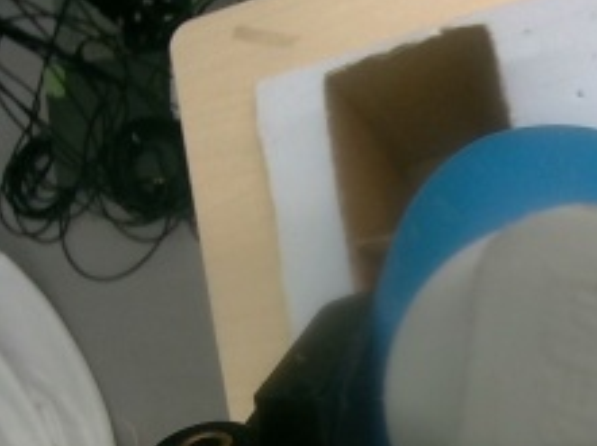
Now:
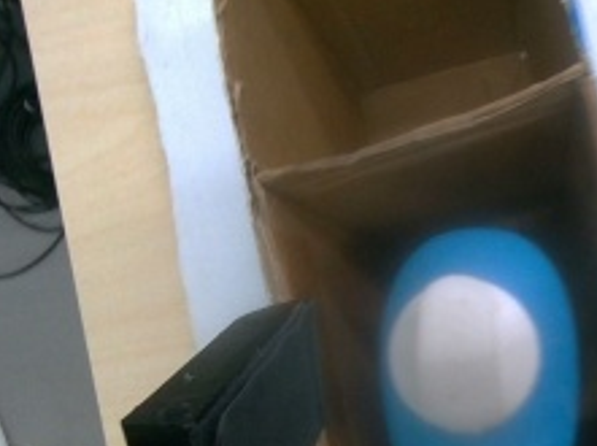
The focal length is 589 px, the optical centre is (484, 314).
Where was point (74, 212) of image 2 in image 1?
[209, 241]
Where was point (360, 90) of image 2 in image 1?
[407, 164]
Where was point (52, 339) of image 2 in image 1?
[147, 332]
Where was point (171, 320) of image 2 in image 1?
[274, 317]
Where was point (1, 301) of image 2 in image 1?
[107, 299]
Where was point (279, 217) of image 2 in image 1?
[362, 263]
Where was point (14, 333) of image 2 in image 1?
[117, 327]
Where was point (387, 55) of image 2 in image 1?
[425, 145]
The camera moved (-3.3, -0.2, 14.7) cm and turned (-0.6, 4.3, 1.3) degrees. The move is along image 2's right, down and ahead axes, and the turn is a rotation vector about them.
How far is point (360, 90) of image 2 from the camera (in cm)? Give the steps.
In image 1: (407, 164)
Lens distortion: small
With the camera's turn undone = (407, 164) rotated by (0.6, -4.3, -1.3) degrees = (358, 158)
Parallax in y = 158 − 90 = 68 px
Pixels from centre = 158 − 314 = -156 px
Depth = (focal length × move down − pixels from centre × move ahead) / parallax = (589 × (-0.2) − (-156) × 14.7) / 68 = (-117.8 − (-2293.2)) / 68 = 2175.4 / 68 = 32.0 cm
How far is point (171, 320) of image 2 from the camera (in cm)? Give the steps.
In image 1: (274, 317)
Lens distortion: small
With the camera's turn undone = (274, 317) rotated by (0.6, -4.3, -1.3) degrees = (223, 316)
Parallax in x = 223 − 171 = 52 px
Pixels from centre = 223 − 484 = -261 px
Depth = (focal length × move right − pixels from centre × move ahead) / parallax = (589 × (-3.3) − (-261) × 14.7) / 52 = (-1943.7 − (-3836.7)) / 52 = 1893 / 52 = 36.4 cm
